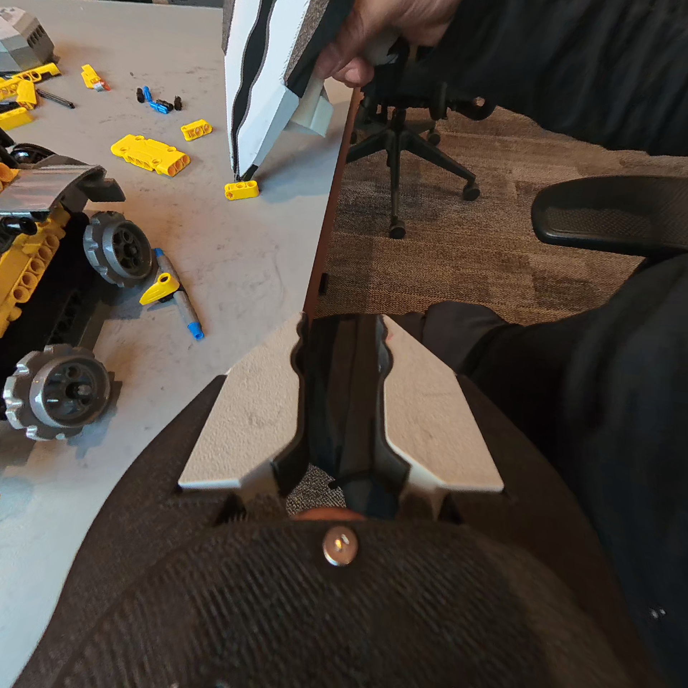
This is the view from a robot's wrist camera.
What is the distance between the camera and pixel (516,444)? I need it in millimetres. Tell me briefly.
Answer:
72mm or so.
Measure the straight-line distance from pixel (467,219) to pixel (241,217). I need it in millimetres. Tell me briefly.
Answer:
About 1194mm.
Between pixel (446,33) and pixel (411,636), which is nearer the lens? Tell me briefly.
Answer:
Pixel (411,636) is nearer the lens.
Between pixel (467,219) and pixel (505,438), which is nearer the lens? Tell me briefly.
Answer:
That's pixel (505,438).
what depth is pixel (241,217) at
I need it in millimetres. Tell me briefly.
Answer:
Approximately 203mm.
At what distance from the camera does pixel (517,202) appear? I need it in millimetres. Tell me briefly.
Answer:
1212mm, roughly.
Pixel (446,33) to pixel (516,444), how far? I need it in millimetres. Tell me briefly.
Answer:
Close to 266mm.
